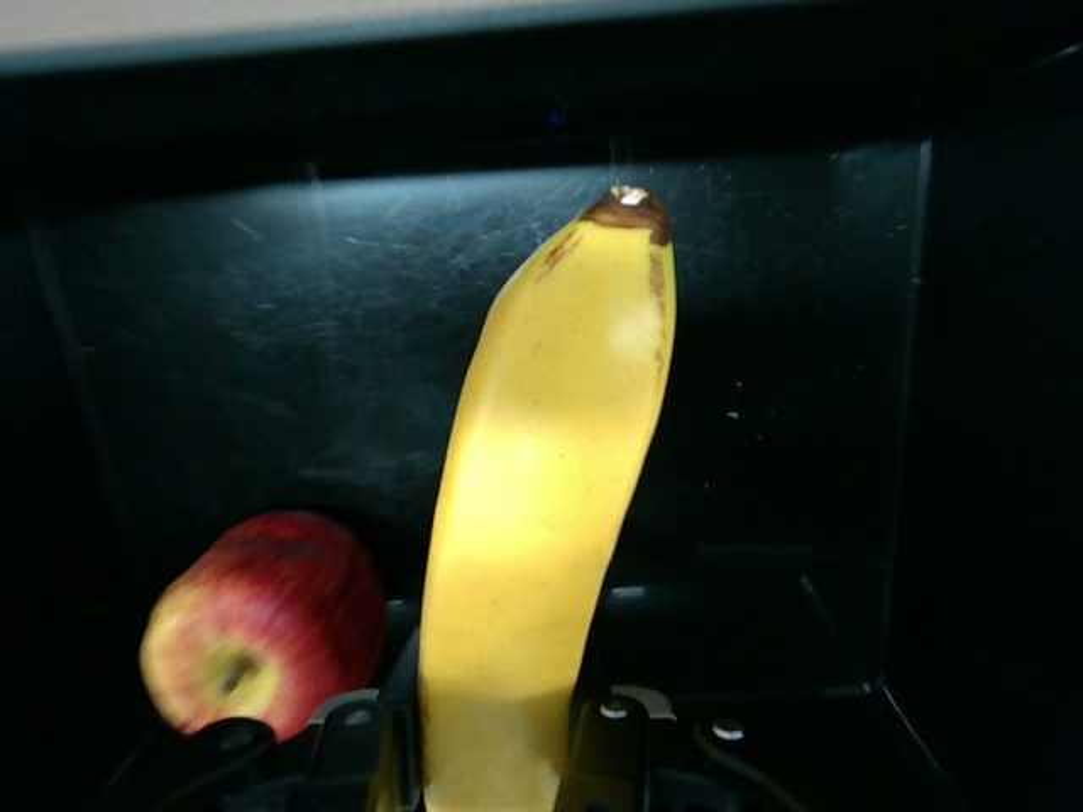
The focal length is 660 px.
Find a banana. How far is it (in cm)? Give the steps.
Location: (550, 491)
Edge pixels: (442, 476), (621, 522)
Span in the image = √((621 − 442)² + (522 − 476)²) = 185 px
Actual span ≈ 3.1 cm
Depth = focal length × actual span ÷ span in the image = 660 × 3.1 ÷ 185 = 11.1 cm
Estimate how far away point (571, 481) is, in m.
0.107
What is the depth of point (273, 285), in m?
0.229
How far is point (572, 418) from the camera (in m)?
0.105
